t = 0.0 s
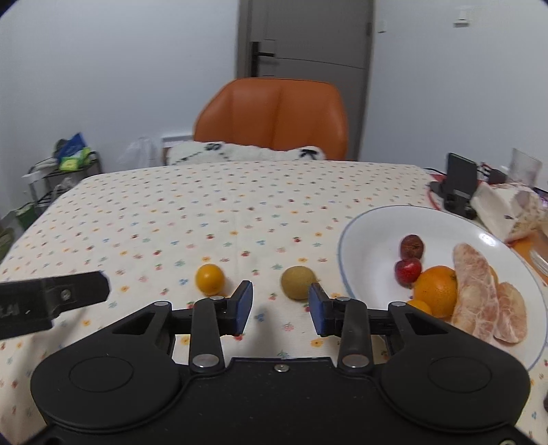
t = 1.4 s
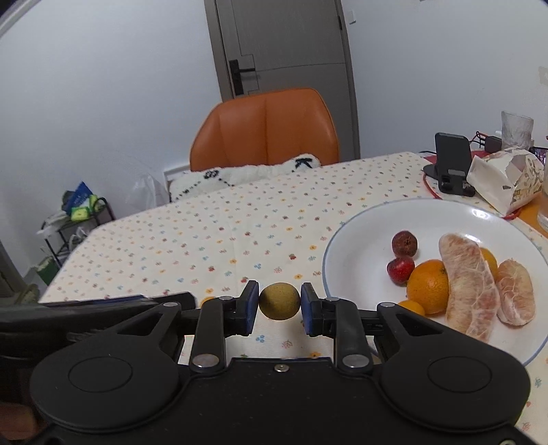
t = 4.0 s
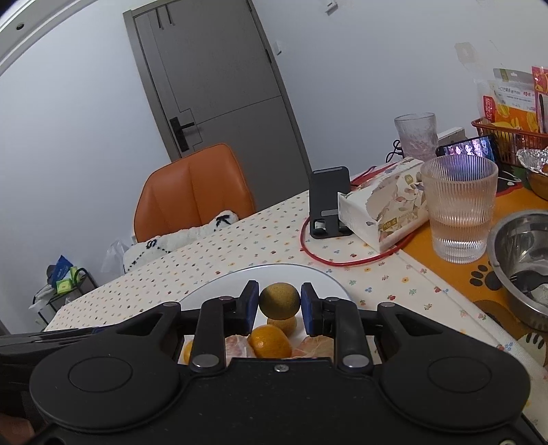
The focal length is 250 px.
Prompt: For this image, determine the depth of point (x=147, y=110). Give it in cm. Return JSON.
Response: {"answer_cm": 137.4}

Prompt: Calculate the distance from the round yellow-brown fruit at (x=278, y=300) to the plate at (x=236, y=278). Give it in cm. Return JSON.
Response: {"answer_cm": 16.2}

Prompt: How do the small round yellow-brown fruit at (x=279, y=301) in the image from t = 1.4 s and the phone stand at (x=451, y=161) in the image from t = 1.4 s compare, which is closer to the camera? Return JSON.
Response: {"answer": "small round yellow-brown fruit"}

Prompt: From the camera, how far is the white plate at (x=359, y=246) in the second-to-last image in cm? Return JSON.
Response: {"answer_cm": 22.5}

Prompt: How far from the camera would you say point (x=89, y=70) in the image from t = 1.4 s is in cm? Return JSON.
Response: {"answer_cm": 109.8}

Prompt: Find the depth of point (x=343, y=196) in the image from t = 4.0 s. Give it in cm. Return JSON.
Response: {"answer_cm": 31.0}

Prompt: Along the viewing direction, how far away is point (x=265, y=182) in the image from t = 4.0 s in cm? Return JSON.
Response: {"answer_cm": 177.3}

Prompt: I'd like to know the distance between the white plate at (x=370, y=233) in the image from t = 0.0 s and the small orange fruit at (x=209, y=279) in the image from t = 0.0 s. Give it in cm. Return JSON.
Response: {"answer_cm": 14.4}

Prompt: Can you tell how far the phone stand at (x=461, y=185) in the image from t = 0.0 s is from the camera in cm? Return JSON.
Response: {"answer_cm": 34.0}

